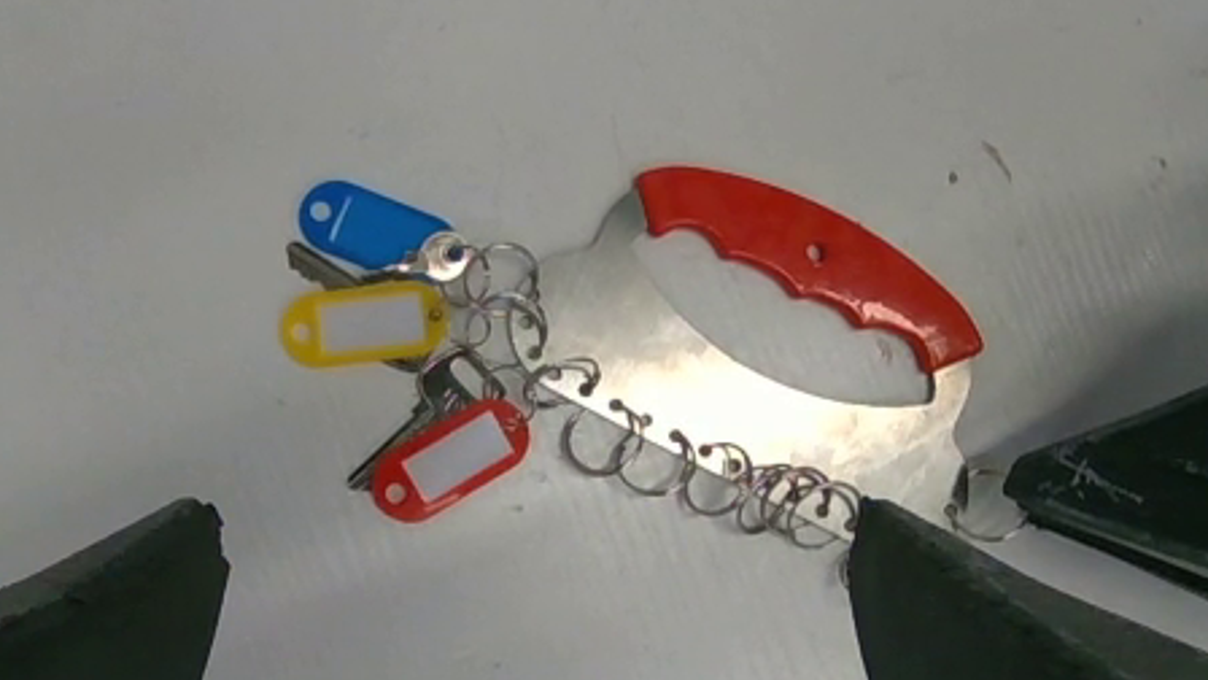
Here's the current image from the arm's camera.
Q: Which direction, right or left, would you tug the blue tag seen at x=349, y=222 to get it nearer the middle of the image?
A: Right.
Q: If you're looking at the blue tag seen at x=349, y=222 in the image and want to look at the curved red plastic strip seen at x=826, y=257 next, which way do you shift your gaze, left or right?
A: Right.
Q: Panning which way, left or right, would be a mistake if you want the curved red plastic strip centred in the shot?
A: Left.
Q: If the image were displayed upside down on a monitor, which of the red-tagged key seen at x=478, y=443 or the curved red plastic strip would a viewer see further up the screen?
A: The red-tagged key.
